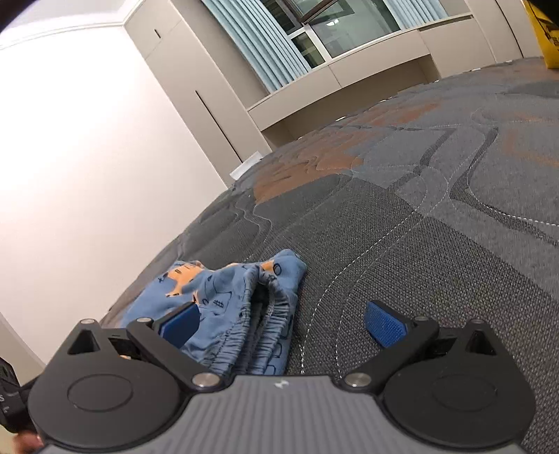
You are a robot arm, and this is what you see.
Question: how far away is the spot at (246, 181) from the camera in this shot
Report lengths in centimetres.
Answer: 93.3

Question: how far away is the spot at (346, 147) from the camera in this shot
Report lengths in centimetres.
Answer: 56.6

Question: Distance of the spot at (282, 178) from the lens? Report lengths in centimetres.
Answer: 62.5

